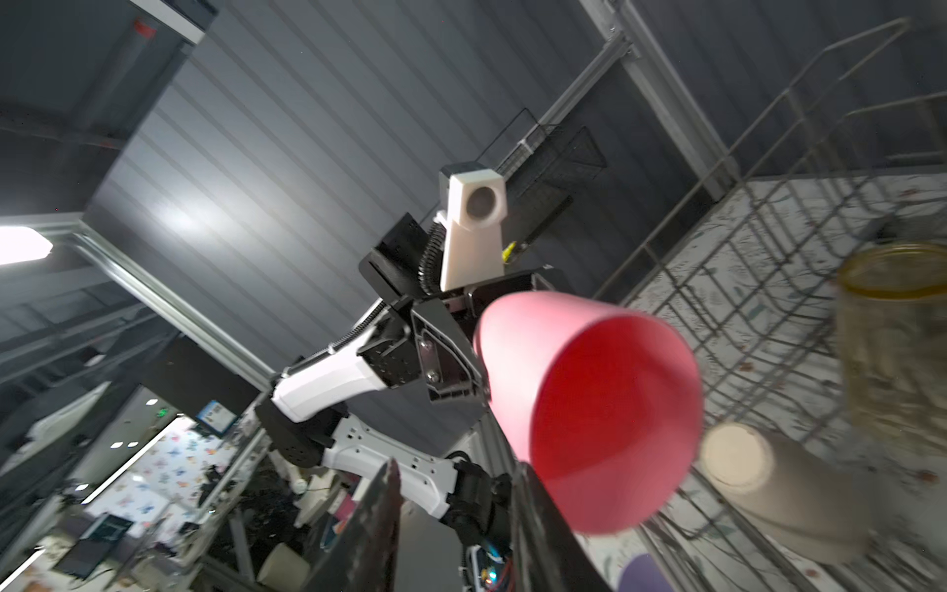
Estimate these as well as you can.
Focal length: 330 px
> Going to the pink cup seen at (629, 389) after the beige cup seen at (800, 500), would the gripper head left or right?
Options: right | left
left
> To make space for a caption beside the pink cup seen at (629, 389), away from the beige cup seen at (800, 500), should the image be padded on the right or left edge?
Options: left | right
left
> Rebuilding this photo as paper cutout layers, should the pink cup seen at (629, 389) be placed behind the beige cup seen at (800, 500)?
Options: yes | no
no
